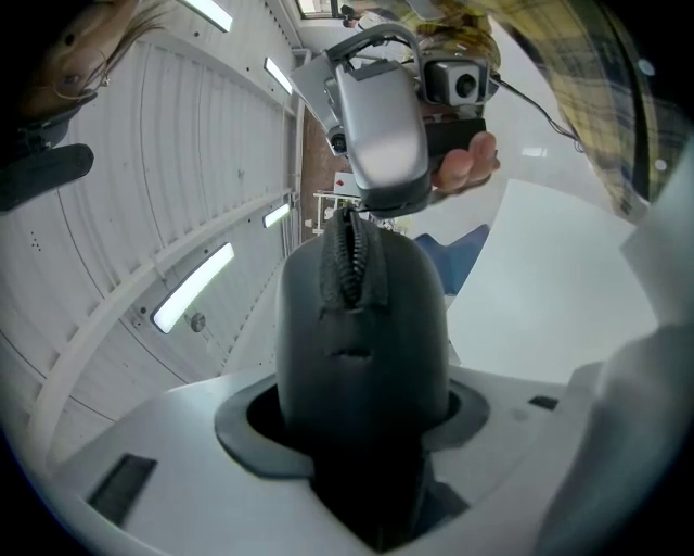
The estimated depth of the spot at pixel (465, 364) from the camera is 0.49 m.
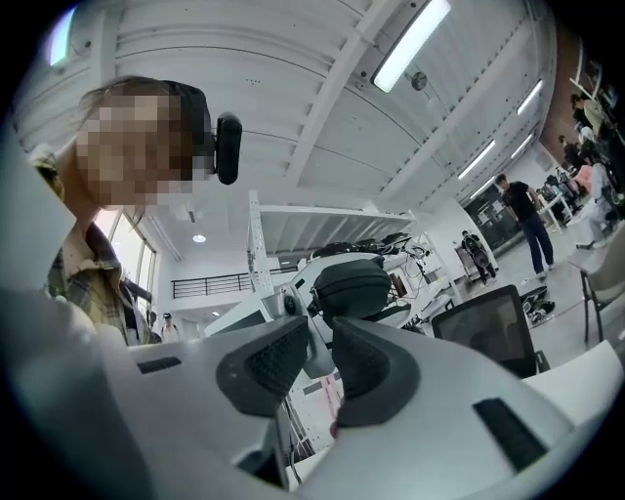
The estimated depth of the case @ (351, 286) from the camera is 0.11 m.
